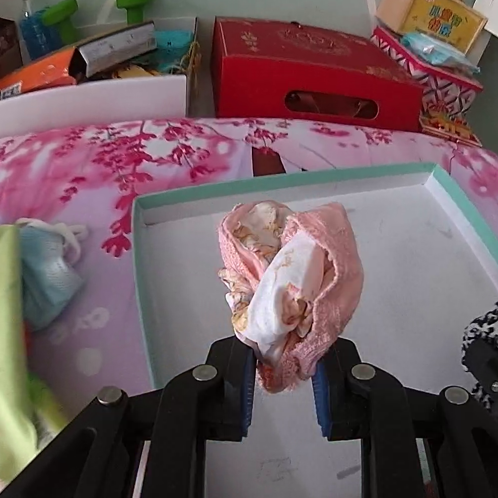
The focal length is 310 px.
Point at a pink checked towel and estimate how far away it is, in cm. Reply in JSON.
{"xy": [292, 274], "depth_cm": 8.6}
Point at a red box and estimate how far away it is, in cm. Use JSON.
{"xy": [273, 69], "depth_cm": 36.8}
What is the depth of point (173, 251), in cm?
21.4
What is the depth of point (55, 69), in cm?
24.9
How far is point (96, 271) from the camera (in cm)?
19.1
